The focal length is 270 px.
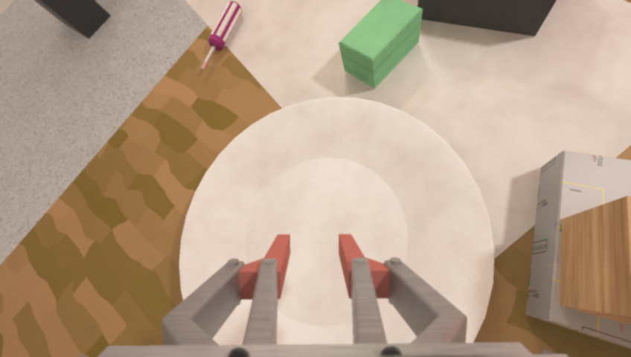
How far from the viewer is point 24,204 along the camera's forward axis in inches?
67.58

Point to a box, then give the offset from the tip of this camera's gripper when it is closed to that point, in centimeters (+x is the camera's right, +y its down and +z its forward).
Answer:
(556,202), offset (15.4, -2.3, 1.3)

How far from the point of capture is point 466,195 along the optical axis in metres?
0.190

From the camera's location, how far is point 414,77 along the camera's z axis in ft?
0.849

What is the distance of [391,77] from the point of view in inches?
10.45

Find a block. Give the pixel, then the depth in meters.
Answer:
(381, 40), 0.234 meters

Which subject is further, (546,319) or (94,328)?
(94,328)

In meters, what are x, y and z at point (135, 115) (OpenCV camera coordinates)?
(-0.231, -0.081, 0.345)

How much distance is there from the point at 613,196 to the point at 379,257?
147 mm

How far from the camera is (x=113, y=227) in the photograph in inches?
11.46

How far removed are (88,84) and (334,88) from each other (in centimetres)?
249.3

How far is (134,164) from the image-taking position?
0.316 meters

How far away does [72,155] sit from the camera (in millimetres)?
1764

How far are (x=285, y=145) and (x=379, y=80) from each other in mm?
111

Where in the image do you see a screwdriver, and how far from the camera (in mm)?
(223,29), 333 mm

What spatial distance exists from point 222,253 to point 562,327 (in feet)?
0.815

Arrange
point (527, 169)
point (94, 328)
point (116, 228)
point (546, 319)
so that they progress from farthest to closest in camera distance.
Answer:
point (116, 228)
point (94, 328)
point (527, 169)
point (546, 319)

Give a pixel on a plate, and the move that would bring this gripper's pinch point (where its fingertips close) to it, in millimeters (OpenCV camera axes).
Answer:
[332, 193], offset (15, -26, 78)

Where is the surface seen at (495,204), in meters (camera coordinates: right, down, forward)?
(0.136, 0.019, 0.203)

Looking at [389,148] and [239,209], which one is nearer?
[389,148]

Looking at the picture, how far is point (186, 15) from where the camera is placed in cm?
197.5
